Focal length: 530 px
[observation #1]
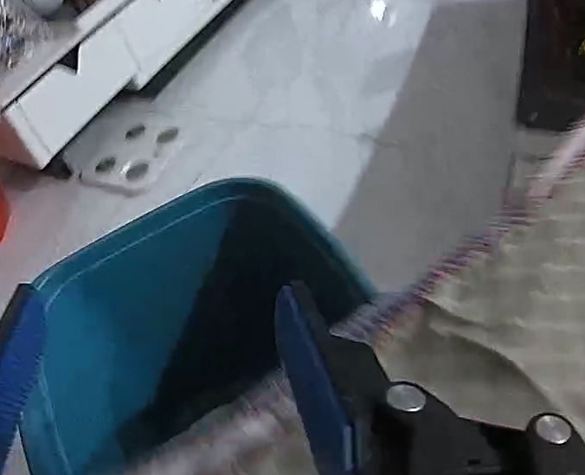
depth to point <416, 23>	5 ft.
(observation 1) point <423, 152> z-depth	4 ft.
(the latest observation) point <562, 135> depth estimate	2 ft.
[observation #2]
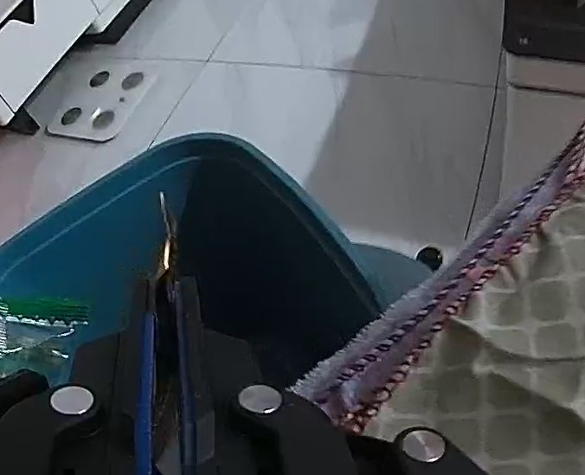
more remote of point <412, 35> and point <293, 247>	Point <412, 35>.
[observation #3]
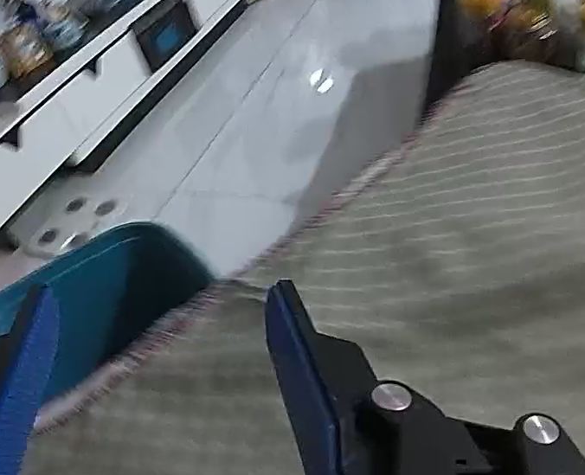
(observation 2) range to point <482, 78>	4 ft.
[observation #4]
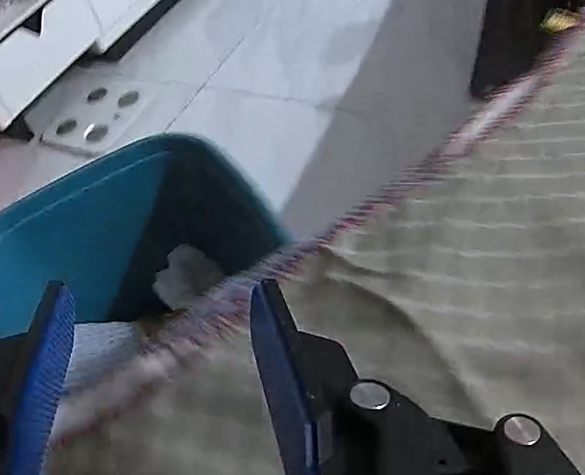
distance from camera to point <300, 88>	5 ft.
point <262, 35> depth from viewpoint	5 ft.
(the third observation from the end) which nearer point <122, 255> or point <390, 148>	Point <122, 255>.
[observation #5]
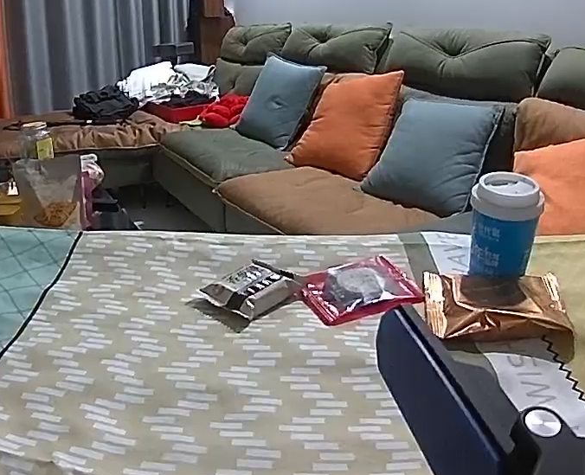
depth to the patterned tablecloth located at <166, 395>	1 ft.
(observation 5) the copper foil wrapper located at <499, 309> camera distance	1 ft.
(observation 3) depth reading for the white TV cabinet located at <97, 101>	6 ft.
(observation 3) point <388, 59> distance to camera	6 ft.
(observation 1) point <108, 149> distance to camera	5 ft.
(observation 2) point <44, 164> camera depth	4 ft.
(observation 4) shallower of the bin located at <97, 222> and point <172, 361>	Point <172, 361>.
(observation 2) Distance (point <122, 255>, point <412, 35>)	4 ft.
